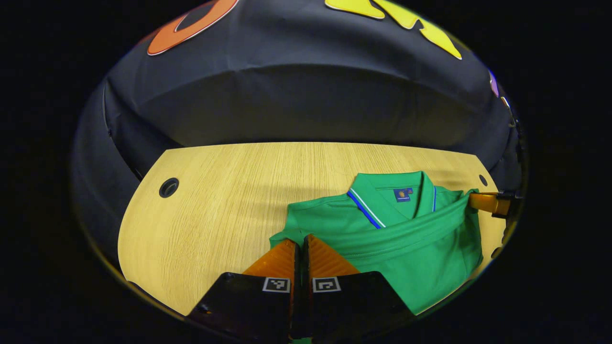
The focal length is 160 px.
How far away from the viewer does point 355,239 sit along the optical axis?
156 mm

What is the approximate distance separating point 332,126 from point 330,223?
20.7 cm

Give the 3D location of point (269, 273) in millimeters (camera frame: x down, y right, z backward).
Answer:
(71, -23, -77)

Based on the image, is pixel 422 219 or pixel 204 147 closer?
pixel 422 219

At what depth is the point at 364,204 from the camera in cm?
19.2

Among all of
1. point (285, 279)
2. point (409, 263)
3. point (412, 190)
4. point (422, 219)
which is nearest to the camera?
point (285, 279)

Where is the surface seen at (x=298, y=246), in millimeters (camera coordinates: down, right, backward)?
(72, -5, -124)

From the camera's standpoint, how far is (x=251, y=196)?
0.699 ft

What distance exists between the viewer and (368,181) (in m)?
0.217

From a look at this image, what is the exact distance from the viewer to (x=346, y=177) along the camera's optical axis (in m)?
0.241

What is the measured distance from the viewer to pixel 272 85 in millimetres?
208

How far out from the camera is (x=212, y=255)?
0.456 feet

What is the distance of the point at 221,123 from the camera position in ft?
0.873

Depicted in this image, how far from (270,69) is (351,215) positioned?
0.273 m

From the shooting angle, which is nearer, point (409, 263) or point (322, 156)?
point (409, 263)

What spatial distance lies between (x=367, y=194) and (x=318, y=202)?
0.071 metres

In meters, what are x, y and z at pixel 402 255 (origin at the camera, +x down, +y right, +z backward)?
(0.113, 0.121, -0.136)

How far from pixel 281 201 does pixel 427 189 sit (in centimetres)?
23.8

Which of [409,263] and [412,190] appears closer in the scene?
[409,263]

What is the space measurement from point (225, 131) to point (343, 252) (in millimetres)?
327

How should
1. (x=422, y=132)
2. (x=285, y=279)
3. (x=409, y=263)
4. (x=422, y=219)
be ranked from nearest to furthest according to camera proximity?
(x=285, y=279) → (x=409, y=263) → (x=422, y=219) → (x=422, y=132)

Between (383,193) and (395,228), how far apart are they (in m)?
0.065

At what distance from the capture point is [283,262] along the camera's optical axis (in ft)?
0.304
